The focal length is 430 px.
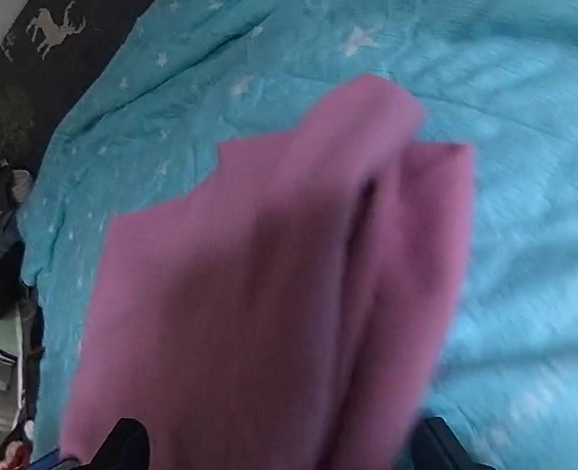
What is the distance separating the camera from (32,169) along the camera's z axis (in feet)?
3.566

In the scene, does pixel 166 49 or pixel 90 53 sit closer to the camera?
pixel 166 49

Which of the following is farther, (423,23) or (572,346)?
(423,23)

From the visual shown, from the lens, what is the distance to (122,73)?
67.5 cm

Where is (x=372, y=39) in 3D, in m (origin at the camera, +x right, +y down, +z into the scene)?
(0.041, -0.099, 0.197)

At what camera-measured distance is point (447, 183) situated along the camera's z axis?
11.9cm

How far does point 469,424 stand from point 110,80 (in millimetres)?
802

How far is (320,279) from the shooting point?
0.395 ft

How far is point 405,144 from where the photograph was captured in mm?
138

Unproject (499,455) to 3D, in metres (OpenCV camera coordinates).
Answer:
(0.050, 0.049, 0.081)

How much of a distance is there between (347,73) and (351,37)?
30 mm

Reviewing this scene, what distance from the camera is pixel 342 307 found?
0.393ft

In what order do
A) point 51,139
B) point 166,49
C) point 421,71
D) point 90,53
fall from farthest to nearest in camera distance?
1. point 51,139
2. point 90,53
3. point 166,49
4. point 421,71

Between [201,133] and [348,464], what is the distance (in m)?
0.254

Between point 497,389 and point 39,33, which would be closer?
point 497,389

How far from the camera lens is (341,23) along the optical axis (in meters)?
0.227

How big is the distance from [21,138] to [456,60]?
125.1 cm

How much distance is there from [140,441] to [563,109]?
0.521ft

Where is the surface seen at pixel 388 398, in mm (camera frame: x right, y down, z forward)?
(27, 42, 104)

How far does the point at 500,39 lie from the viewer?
140 mm

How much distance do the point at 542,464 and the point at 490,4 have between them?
0.551 ft

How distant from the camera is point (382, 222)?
0.126 metres

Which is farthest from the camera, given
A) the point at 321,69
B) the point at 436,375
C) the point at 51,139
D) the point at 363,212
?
the point at 51,139
